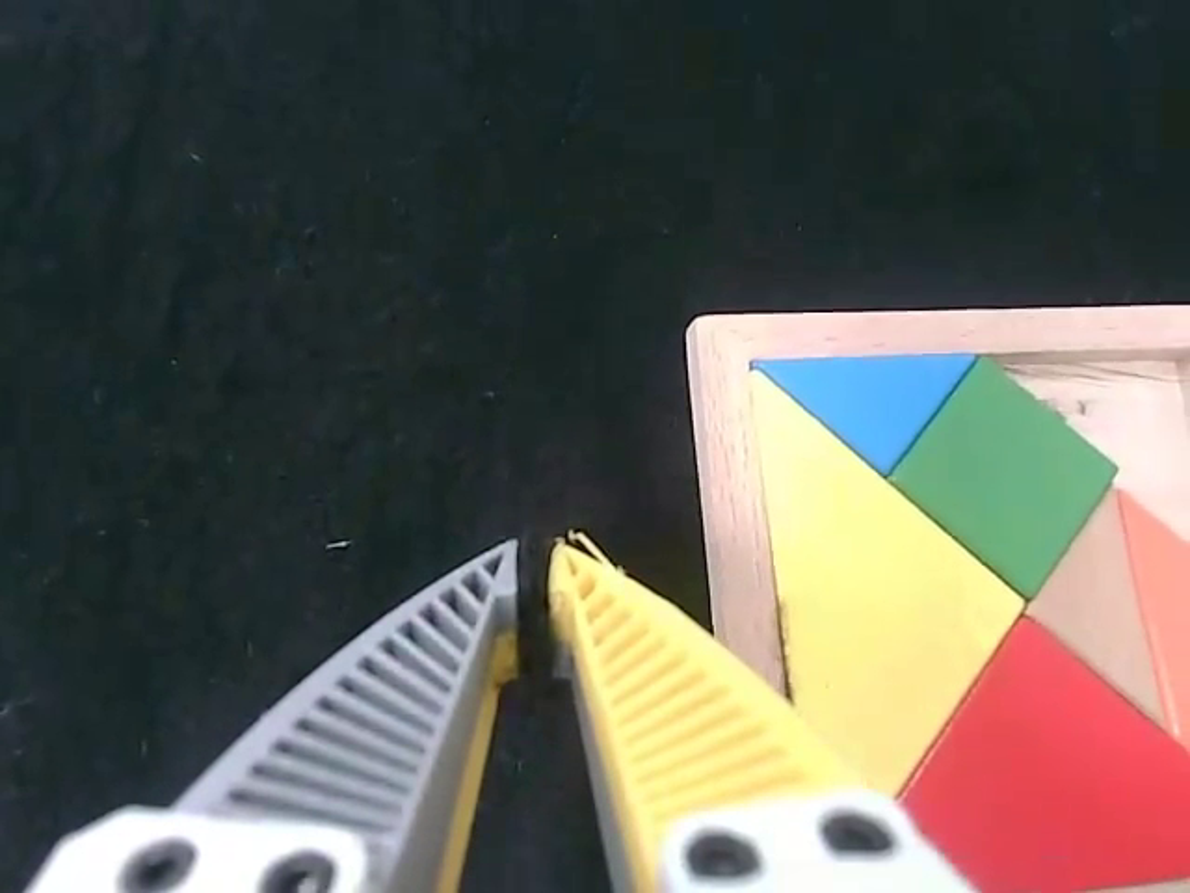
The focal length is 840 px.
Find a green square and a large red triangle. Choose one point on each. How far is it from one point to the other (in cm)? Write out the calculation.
Green square: pixel (1004, 473), depth ~ 17.9 cm
Large red triangle: pixel (1053, 743), depth ~ 16.4 cm
Difference across the image ~ 5.1 cm
Depth difference = 17.9 - 16.4 = 1.5 cm
Total distance = sqrt(difference across the image**2 + depth difference**2) = sqrt(5.1**2 + 1.5**2) = 5.3 cm
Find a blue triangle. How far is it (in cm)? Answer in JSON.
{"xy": [867, 395], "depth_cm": 18.2}
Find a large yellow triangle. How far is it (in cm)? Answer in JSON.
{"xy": [874, 598], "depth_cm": 17.0}
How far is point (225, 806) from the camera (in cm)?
7.9
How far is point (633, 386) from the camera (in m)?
0.181
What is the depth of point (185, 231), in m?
0.182
